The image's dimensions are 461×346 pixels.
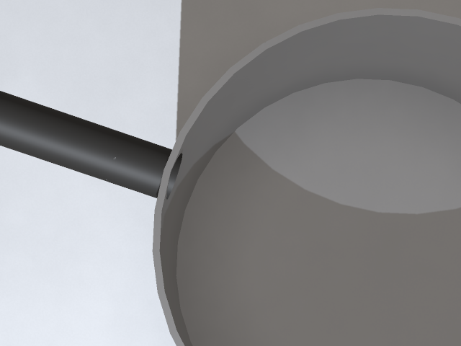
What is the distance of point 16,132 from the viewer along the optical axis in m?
0.632

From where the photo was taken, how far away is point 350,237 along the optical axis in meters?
0.747

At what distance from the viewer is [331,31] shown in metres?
0.665

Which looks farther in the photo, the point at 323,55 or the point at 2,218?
the point at 2,218

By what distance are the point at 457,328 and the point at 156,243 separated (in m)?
0.181

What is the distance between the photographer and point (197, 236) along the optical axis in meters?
0.747

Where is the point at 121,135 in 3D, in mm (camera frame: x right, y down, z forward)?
(-46, -16, 643)

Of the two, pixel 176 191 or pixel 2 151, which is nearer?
pixel 176 191

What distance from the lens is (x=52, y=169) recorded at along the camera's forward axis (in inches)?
29.79

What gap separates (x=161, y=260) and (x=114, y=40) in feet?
0.545

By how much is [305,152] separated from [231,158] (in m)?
0.037

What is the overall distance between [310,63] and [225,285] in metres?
0.118

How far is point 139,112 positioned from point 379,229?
0.435 ft

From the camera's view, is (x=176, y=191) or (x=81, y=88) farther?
(x=81, y=88)

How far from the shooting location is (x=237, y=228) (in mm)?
748

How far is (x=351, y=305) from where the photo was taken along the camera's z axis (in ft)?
2.434

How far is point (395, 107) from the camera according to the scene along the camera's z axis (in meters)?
0.757

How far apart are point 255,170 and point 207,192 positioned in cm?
2.6

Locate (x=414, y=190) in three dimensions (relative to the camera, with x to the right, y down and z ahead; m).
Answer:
(0.091, 0.009, 0.751)

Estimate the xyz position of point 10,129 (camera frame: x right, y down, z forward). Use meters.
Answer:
(-0.091, -0.018, 0.632)

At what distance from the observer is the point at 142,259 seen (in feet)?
2.459
